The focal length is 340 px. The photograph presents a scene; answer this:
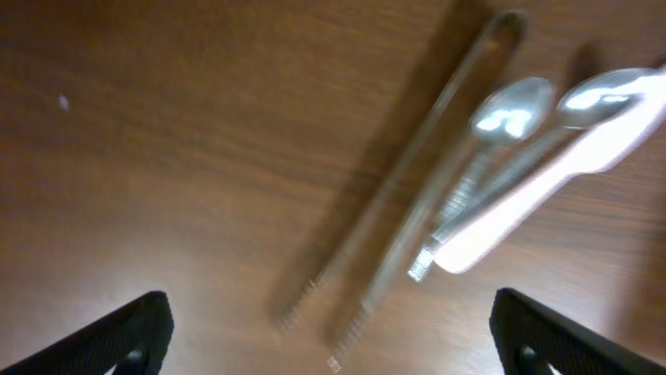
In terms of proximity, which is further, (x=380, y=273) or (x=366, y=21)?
(x=380, y=273)

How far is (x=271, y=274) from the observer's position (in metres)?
0.211

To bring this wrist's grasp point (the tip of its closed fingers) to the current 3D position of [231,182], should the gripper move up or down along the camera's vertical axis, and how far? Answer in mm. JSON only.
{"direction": "up", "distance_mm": 37}

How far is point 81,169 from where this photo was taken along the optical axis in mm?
198

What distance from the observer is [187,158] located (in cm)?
19.7

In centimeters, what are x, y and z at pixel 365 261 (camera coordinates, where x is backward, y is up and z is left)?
(-20.9, -4.5, -2.0)

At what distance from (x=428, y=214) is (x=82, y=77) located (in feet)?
0.700

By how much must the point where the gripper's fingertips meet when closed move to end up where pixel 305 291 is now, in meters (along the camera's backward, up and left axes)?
(-0.118, -0.031, 0.017)

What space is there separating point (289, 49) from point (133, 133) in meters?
0.102

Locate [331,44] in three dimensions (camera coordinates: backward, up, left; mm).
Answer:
(-186, 79, 1)

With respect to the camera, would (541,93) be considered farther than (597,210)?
No

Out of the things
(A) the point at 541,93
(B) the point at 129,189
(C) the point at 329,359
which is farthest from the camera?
(C) the point at 329,359

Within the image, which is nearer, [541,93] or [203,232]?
[541,93]

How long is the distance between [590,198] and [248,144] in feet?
0.681

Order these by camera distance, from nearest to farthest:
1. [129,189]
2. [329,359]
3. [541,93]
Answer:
[541,93] < [129,189] < [329,359]

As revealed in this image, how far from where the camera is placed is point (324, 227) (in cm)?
20.5

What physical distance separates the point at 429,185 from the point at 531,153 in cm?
6.3

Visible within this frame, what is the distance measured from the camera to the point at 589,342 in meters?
0.063

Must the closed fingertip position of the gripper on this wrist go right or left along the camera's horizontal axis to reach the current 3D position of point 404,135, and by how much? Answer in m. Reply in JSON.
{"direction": "right", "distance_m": 0.042}

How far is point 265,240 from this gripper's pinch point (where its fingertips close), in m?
0.118

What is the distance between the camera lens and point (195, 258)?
0.208m

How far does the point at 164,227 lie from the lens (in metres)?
0.205

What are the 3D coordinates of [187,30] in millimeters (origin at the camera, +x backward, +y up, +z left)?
(-184, 86, 80)

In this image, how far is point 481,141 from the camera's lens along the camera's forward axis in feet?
0.640

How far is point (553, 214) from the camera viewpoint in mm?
204

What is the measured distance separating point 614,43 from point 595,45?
0.010 meters

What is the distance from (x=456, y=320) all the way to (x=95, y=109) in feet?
0.831
